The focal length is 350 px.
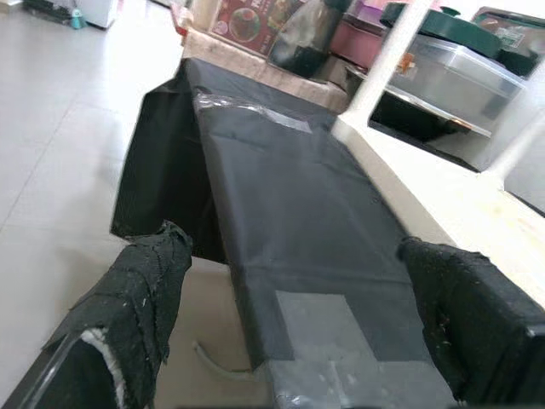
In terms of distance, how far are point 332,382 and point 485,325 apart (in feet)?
0.434

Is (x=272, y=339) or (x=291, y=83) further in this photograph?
(x=291, y=83)

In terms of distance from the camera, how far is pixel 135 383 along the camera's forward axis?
68 millimetres

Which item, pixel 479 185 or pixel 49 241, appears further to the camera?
pixel 49 241

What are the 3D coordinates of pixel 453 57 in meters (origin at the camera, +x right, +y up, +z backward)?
(0.406, 0.343, -0.779)

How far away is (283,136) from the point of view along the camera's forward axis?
0.470 m

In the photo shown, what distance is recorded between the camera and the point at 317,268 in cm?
25.6

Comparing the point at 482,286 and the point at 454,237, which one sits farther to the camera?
the point at 454,237

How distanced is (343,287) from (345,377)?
2.88 inches

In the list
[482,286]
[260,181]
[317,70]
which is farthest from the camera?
[317,70]

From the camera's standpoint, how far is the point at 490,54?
83.5 centimetres

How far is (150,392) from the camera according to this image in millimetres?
74

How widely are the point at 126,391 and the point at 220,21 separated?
106.9 centimetres

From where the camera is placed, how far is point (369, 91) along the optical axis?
653mm

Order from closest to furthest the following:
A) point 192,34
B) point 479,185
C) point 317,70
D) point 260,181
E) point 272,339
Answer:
1. point 272,339
2. point 260,181
3. point 479,185
4. point 192,34
5. point 317,70

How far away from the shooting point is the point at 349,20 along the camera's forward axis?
113.1cm

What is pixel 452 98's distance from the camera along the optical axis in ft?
2.768

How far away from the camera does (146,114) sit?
720 millimetres

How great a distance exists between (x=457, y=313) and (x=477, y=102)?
0.963m

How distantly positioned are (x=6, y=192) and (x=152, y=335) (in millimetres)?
1297

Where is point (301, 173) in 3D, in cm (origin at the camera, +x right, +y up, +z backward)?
(3.0, 3.9, -39.5)

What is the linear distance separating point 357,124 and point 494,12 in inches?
27.89

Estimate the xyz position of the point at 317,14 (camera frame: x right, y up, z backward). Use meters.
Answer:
(0.122, 0.568, -1.007)
